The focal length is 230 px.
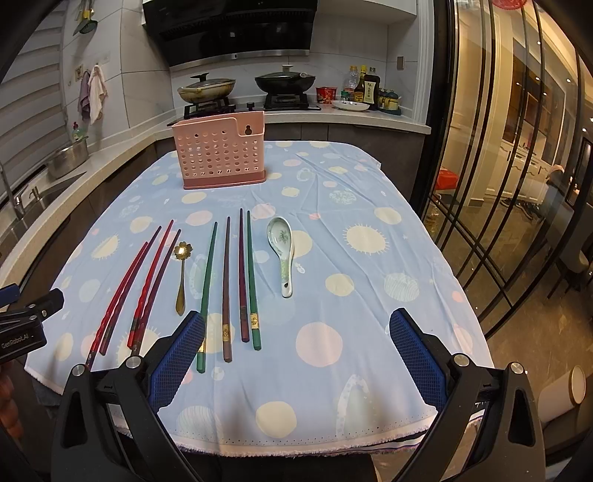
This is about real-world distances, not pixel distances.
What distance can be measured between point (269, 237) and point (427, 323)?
0.768 ft

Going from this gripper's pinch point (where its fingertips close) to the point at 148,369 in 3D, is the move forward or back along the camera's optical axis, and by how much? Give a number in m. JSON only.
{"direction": "back", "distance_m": 0.067}

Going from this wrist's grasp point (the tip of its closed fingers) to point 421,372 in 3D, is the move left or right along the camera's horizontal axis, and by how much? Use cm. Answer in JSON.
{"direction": "right", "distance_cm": 4.9}

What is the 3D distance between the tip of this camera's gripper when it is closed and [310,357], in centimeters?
9.8

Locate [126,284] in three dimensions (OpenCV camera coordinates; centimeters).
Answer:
(-24.0, 4.9, 25.3)

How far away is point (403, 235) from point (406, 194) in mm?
984

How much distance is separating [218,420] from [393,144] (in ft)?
3.867

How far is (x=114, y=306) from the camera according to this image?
0.225m

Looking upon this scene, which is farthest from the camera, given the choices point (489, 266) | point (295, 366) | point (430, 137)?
point (430, 137)

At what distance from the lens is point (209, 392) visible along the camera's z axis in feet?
0.550

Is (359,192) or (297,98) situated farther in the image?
(297,98)

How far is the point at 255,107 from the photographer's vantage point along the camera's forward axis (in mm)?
1007

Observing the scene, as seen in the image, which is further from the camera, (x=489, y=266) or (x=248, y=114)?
(x=489, y=266)

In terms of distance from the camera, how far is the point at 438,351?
0.234ft

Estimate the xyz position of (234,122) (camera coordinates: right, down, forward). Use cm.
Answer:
(-11.9, -23.6, 37.1)

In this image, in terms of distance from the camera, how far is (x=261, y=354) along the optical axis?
0.665 ft

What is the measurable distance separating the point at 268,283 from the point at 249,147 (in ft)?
0.940

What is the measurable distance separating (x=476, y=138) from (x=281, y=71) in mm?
1181

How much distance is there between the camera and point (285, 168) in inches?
20.56

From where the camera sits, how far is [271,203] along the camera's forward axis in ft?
1.313

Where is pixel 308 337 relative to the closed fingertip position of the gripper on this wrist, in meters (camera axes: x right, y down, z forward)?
(0.009, 0.051, 0.088)

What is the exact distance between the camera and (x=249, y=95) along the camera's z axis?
1.230 metres

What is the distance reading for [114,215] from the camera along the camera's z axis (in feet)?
1.259

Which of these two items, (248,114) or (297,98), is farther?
(297,98)

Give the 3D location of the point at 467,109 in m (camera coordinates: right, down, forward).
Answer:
(0.781, -0.648, 0.693)

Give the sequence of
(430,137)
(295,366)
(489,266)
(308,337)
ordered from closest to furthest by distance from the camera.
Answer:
(295,366) → (308,337) → (489,266) → (430,137)

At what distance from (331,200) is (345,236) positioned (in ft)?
0.344
